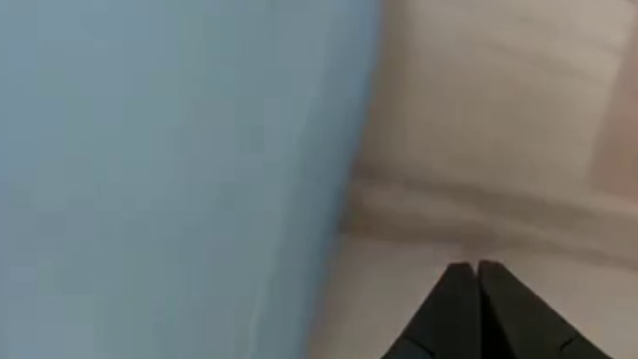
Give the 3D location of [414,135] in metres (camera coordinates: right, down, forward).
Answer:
(0.019, -0.009, 0.110)

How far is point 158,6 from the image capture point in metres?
0.118

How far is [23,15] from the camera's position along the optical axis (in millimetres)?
126

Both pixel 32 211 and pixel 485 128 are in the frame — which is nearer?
pixel 485 128

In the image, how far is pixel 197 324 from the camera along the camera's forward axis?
13.0cm

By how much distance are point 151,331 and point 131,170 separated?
1.43 inches

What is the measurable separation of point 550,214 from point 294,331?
5.9 cm

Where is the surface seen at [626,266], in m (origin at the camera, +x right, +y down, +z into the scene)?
(0.061, 0.017, 0.104)

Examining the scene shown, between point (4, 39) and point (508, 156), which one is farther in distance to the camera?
point (4, 39)

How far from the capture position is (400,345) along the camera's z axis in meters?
0.071

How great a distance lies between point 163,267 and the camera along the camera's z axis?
0.129 metres

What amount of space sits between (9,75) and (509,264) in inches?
4.33

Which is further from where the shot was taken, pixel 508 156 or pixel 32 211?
pixel 32 211

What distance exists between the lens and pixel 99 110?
0.126 meters

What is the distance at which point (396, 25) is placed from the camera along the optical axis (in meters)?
0.107

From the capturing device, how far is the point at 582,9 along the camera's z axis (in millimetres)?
99

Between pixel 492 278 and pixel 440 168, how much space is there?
26mm

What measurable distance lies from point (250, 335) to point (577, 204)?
0.074m

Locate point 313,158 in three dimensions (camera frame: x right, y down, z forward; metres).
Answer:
(-0.001, -0.004, 0.116)

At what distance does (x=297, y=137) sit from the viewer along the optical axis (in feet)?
0.381
